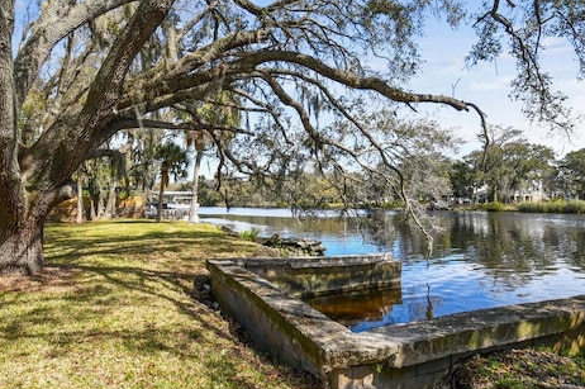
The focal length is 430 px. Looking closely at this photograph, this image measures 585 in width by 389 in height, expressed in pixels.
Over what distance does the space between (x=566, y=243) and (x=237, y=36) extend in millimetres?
20092

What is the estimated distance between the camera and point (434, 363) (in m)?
4.31

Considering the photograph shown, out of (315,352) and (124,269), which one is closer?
(315,352)

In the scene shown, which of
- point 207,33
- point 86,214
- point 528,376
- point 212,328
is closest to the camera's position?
point 528,376

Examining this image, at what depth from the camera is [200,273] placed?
8508 mm

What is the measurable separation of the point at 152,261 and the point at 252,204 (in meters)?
5.57

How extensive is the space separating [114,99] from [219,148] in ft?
13.1

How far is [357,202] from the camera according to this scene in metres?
10.3

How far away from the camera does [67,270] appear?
7535mm

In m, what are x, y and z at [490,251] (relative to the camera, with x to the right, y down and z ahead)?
(8.49, 2.45, 18.65)

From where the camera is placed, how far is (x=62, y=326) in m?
4.77

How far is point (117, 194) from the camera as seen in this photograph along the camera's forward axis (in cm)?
3215

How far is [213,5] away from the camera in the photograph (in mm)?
8860

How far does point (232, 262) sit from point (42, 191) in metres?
3.44

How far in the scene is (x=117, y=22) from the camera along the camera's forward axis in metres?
11.4

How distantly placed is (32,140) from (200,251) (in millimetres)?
4509

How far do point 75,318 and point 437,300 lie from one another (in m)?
7.94

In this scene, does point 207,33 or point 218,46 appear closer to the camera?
point 218,46

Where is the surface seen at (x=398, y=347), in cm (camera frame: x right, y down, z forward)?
(96, 139, 392)

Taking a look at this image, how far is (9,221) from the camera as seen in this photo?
6.24 meters

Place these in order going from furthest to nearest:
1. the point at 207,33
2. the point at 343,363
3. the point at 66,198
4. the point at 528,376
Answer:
1. the point at 207,33
2. the point at 66,198
3. the point at 528,376
4. the point at 343,363

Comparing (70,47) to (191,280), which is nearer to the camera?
(191,280)

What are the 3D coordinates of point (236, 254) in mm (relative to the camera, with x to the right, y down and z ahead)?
(-1432, 1507, 10801)
